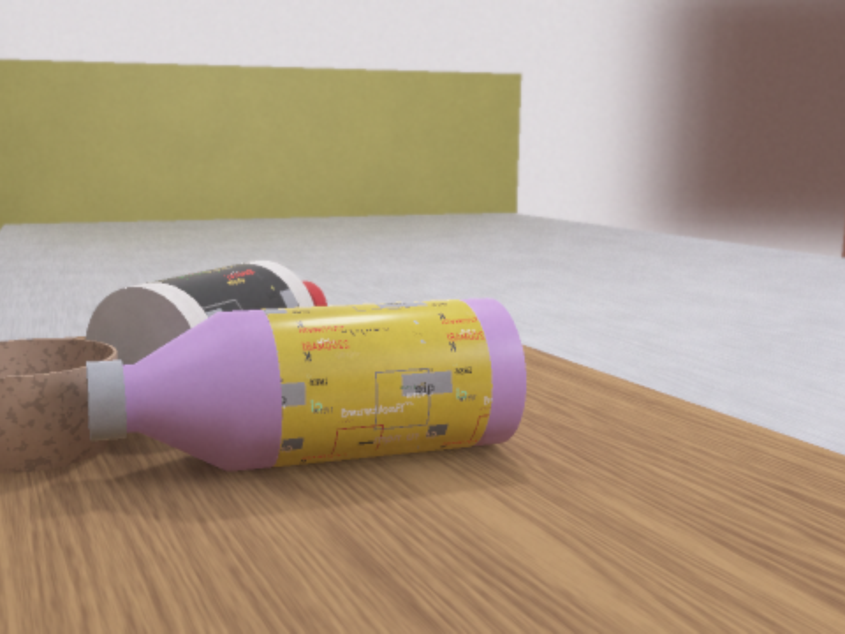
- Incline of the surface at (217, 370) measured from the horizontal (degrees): 63
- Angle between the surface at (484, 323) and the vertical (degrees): 53
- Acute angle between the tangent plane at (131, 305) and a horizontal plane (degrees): 90
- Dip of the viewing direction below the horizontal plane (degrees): 10
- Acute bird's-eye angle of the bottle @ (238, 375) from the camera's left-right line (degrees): 22
